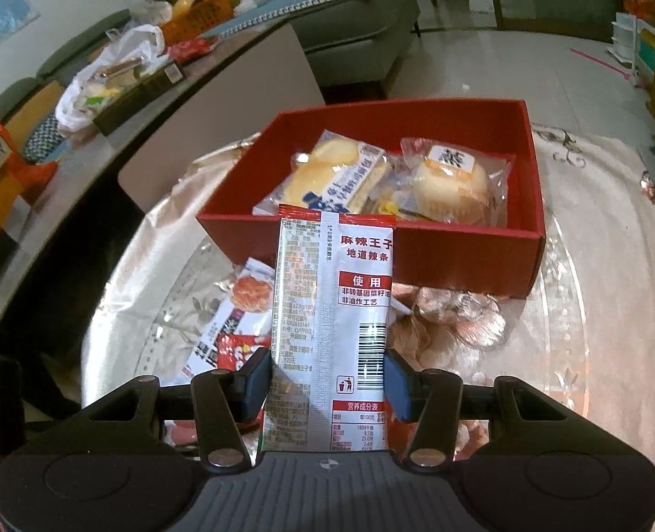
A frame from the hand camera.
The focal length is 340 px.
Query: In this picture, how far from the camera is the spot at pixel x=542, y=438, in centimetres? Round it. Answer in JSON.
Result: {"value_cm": 5}
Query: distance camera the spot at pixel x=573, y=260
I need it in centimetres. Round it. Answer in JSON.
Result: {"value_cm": 23}
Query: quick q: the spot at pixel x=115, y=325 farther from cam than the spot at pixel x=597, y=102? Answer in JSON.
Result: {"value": false}
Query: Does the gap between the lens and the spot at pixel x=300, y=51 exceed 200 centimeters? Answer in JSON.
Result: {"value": false}
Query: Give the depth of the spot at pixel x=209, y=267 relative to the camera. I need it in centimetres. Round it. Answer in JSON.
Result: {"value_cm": 36}
